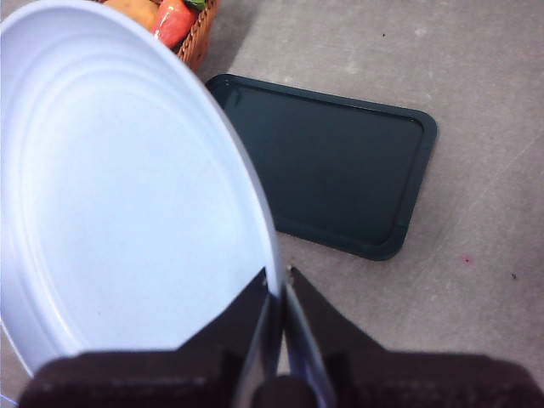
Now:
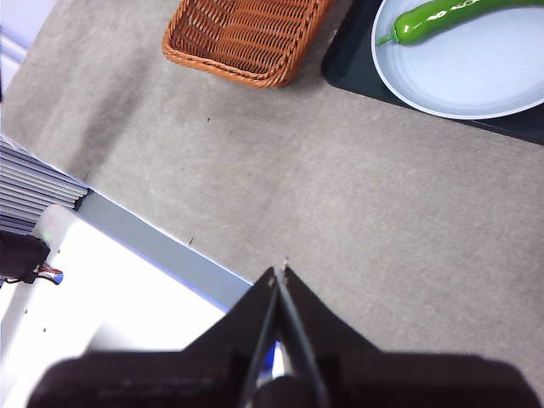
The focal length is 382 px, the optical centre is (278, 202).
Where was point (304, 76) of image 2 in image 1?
hidden
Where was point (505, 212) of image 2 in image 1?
hidden
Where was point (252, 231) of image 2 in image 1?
hidden
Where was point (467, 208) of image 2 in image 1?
hidden
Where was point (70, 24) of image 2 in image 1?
out of view
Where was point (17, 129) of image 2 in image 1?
out of view
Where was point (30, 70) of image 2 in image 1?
out of view
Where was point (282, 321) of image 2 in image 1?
on the gripper
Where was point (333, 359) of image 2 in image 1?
on the gripper
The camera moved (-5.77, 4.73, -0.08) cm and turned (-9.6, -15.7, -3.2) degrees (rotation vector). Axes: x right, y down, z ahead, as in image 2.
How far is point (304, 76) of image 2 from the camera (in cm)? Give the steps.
In image 1: hidden, so can't triangulate
Depth: about 44.4 cm
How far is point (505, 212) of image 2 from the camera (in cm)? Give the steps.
In image 1: hidden, so can't triangulate
Depth: about 32.0 cm
